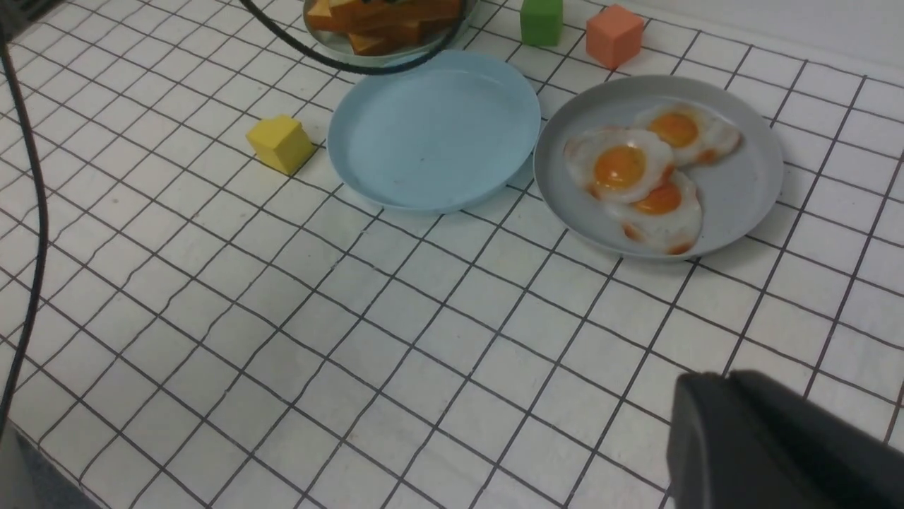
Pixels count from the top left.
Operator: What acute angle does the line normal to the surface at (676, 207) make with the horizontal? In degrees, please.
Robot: 78°
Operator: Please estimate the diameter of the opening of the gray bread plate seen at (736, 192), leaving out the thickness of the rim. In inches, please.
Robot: 6.8 inches
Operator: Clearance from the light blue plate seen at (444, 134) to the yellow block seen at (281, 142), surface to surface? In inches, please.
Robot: 0.7 inches
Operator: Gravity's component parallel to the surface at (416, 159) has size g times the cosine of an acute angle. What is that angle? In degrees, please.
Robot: 90°
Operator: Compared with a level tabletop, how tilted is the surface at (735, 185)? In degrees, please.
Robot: 2°
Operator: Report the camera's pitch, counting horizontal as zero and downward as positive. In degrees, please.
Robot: 55°
